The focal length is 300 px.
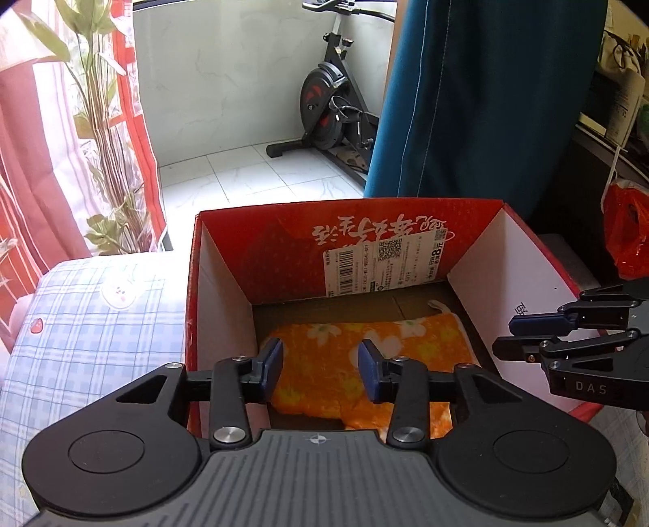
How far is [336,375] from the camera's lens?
0.805 feet

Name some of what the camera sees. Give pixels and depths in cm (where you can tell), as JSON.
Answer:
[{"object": "red box", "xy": [405, 226], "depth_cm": 27.4}, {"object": "blue curtain", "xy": [479, 97], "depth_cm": 29.3}, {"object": "exercise bike", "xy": [333, 101]}, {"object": "orange floral cloth", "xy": [324, 365], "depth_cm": 25.1}, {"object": "plaid bed", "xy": [93, 307], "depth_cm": 29.6}, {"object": "plant", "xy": [101, 121], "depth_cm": 44.7}]

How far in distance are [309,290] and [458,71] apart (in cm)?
30.9

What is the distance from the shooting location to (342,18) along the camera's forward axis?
1116 mm

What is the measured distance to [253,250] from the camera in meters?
0.252

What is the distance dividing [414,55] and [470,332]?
322mm

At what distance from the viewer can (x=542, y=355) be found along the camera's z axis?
0.146 meters

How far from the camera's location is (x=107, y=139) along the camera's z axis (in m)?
0.484

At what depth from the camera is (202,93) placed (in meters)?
1.438

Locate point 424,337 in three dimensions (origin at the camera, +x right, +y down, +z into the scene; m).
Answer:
(0.102, 0.063, 0.279)

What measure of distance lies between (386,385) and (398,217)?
19.7 centimetres

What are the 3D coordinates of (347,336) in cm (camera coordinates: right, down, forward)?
(2.5, 5.7, 27.3)

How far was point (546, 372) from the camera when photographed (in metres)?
0.135

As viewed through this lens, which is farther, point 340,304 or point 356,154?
point 356,154

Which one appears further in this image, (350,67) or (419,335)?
(350,67)

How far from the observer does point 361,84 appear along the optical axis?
126.7 centimetres

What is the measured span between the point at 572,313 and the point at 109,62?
0.837m
